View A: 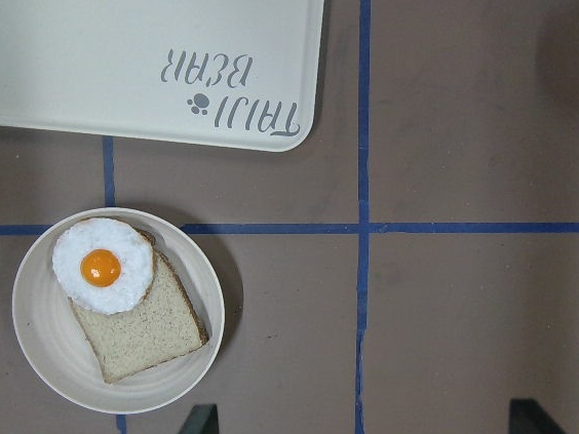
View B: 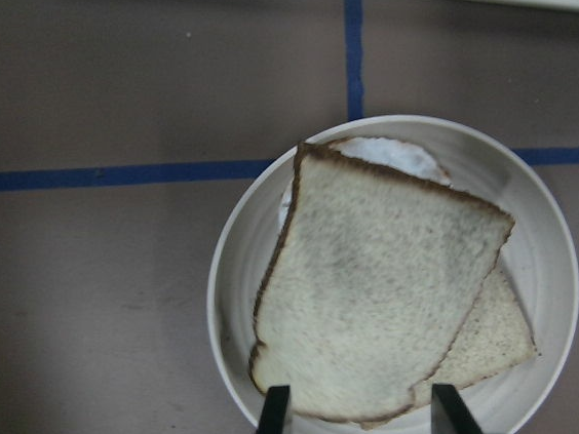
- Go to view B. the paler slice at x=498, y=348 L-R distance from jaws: 8.4 cm to the right
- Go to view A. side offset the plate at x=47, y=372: 27.9 cm to the left
